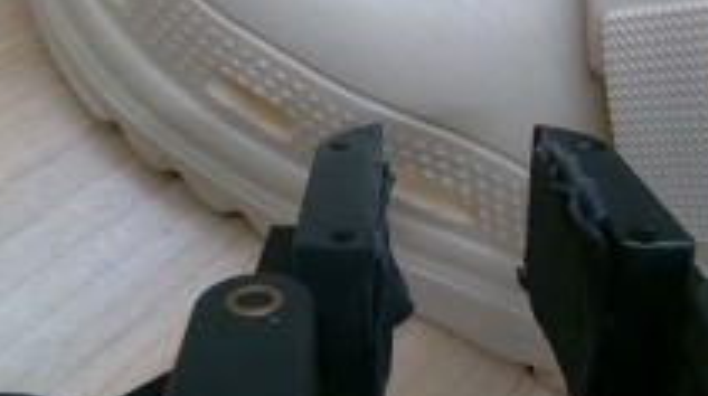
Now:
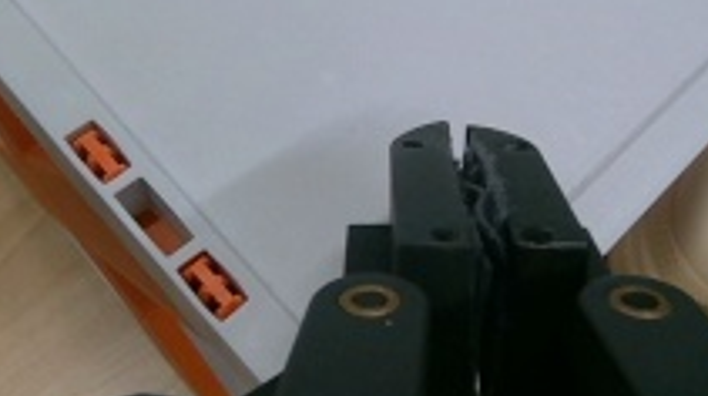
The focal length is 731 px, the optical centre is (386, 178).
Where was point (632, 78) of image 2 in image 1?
out of view
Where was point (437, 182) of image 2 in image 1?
on the gripper
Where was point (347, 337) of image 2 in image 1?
on the gripper
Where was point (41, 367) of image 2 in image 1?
out of view
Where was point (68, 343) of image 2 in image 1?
out of view
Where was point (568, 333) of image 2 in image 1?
on the gripper
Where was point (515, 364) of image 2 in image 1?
on the gripper
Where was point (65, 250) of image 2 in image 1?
out of view
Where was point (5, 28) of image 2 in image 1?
out of view
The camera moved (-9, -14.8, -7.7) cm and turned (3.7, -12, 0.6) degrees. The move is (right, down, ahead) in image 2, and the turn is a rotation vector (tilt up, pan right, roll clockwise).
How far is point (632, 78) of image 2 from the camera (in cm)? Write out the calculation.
Match in image 1: out of view, so can't triangulate
Depth ≈ 12.7 cm
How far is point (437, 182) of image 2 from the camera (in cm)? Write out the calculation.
Match in image 1: it moves with the camera, so can't triangulate
Depth ≈ 8.8 cm
